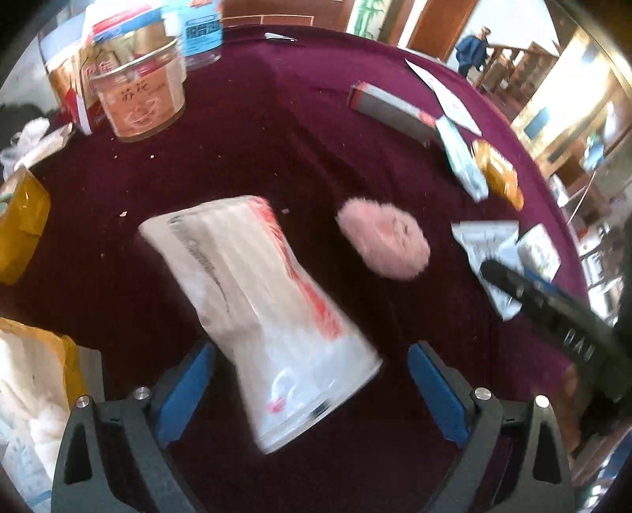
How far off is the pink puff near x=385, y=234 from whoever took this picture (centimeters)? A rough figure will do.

Approx. 12 centimeters

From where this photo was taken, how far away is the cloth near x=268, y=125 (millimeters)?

Approx. 178 millimeters

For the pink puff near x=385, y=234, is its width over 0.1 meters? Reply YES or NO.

NO

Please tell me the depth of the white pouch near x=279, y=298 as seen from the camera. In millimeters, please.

Approx. 99 millimeters

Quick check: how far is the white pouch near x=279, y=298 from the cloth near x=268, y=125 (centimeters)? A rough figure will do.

Approx. 16 centimeters

